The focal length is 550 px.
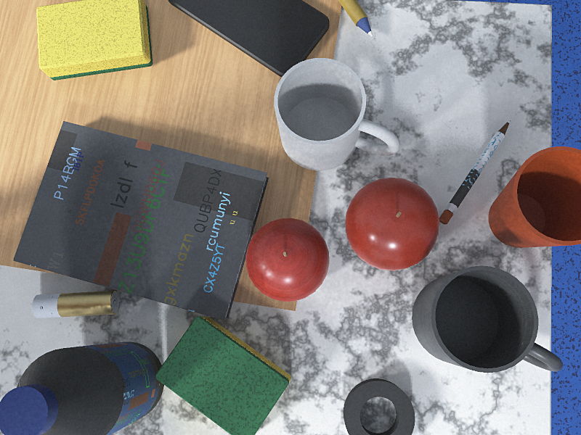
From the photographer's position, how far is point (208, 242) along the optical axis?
1.595 ft

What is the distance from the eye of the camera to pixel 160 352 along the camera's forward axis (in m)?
0.491

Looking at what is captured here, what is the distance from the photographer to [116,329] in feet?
1.629

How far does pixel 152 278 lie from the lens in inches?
19.01

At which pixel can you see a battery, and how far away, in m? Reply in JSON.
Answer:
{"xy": [75, 304], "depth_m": 0.481}

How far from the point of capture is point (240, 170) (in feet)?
1.631

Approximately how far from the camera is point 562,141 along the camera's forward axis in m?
1.256

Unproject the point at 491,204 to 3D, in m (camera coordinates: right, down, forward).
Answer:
(0.182, -0.012, 0.501)

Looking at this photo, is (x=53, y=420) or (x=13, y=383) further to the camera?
(x=13, y=383)

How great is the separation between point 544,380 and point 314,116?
1.006ft

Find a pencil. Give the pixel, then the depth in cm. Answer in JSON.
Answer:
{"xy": [473, 175], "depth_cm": 49.8}

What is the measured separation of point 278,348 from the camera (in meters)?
0.486

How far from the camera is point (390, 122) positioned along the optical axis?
1.705 ft

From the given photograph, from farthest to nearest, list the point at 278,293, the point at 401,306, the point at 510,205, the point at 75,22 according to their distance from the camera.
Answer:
the point at 75,22, the point at 401,306, the point at 278,293, the point at 510,205

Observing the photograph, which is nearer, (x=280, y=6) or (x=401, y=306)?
(x=401, y=306)

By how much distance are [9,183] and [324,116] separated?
30.6 centimetres

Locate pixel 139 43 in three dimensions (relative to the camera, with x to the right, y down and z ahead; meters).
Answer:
(-0.141, -0.163, 0.516)

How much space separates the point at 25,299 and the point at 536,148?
0.488 metres

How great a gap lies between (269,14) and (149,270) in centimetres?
26.9

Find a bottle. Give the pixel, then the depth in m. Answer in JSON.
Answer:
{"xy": [83, 391], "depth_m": 0.351}
